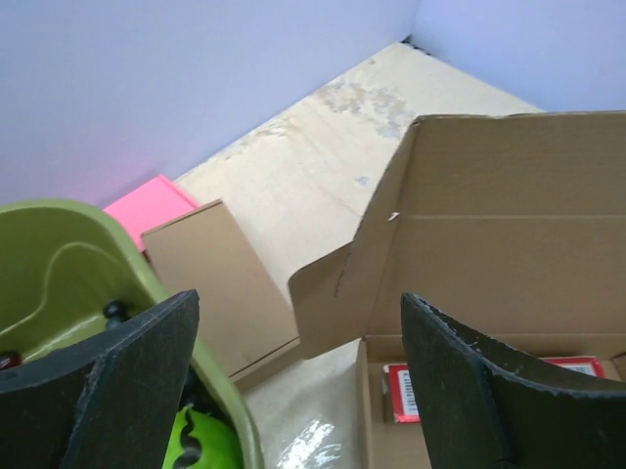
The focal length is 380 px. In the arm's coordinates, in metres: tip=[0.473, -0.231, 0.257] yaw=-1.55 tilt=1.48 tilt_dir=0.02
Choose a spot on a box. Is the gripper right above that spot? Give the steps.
Box: pixel (201, 251)
Where the gripper would land: (304, 424)
Offset right in the picture ≈ -0.103 m
Offset up in the picture ≈ 0.144 m
Picture right, in the arm's axes = (cos(yaw), sin(yaw)) = (cos(-1.55), sin(-1.55)) = (0.021, -1.000)
Picture up, in the arm's axes = (-sin(yaw), cos(yaw)) = (1.000, 0.021)
Move = offset right * picture right + offset up * picture up = -0.103 * (0.021, -1.000) + 0.144 * (1.000, 0.021) = (0.142, 0.106) m
Goal = tip + move = (0.473, -0.231) + (0.142, 0.106) = (0.615, -0.125) m
Length of the move = sqrt(0.142^2 + 0.106^2) = 0.177 m
Lined up (within 0.02 m)? 0.177 >= 0.02, so no
